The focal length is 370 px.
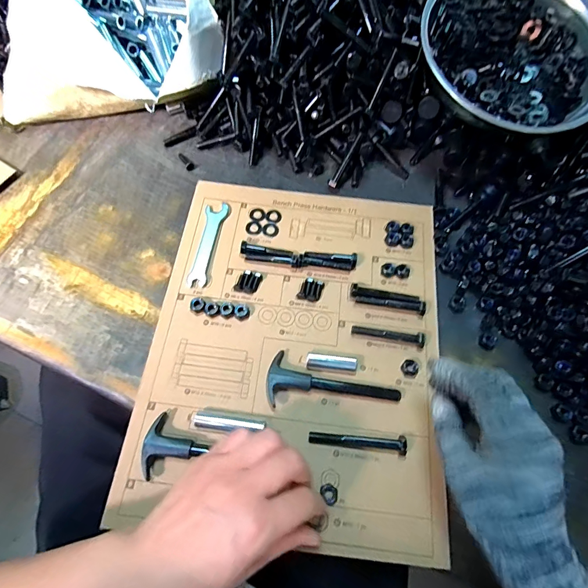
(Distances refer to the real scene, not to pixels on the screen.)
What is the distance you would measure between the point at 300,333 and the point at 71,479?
308mm

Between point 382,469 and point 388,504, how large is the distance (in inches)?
1.10

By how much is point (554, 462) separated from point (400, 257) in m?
0.251

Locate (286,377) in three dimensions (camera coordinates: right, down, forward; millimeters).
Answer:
(-8, 82, 361)

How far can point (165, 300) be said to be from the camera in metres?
0.406

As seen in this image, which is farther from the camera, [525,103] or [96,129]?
[96,129]

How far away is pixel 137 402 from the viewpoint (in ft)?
1.176

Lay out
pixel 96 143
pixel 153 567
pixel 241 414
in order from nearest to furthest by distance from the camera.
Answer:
1. pixel 153 567
2. pixel 241 414
3. pixel 96 143

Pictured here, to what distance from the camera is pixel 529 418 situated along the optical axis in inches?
10.00

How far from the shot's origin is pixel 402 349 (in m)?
0.388

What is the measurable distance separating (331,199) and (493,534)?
370mm

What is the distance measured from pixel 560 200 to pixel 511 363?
0.183 meters

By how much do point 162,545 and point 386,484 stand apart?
196 mm

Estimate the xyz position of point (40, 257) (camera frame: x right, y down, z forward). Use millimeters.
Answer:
(-296, -43, 428)

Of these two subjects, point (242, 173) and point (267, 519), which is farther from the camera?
point (242, 173)

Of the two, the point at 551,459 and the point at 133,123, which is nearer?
the point at 551,459

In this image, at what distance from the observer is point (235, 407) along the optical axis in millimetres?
365

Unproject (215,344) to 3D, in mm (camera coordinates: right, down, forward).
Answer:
(-83, 53, 390)

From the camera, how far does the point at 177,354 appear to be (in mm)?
381

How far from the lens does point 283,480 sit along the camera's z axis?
26.3cm

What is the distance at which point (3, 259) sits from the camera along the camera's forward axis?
16.86 inches

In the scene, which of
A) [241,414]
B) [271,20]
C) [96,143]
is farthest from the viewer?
[96,143]

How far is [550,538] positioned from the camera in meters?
0.231
